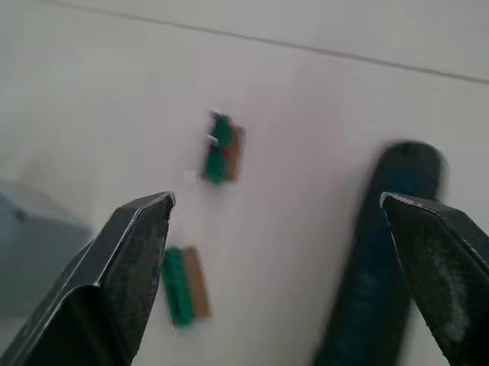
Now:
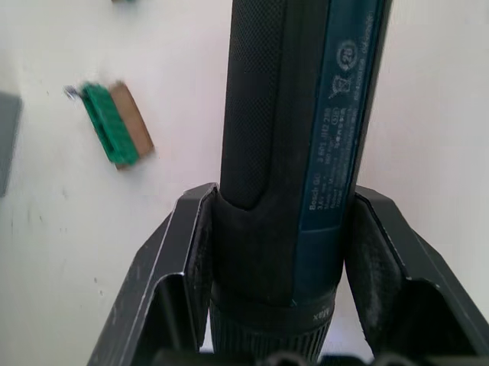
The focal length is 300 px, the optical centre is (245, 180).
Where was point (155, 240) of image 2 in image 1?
on the gripper
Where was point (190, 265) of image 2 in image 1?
on the gripper
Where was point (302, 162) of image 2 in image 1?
out of view
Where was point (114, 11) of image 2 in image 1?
[201, 186]
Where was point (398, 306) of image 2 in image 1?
on the gripper
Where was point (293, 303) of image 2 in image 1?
out of view
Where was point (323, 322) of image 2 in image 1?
out of view
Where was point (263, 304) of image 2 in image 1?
out of view
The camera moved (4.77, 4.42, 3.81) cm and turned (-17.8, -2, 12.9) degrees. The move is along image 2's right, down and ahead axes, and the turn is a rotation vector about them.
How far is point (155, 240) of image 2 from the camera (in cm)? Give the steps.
Same point in image 1: it moves with the camera, so can't triangulate
Depth ≈ 6.6 cm
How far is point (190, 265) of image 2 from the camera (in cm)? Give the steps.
Same point in image 1: it moves with the camera, so can't triangulate
Depth ≈ 6.1 cm
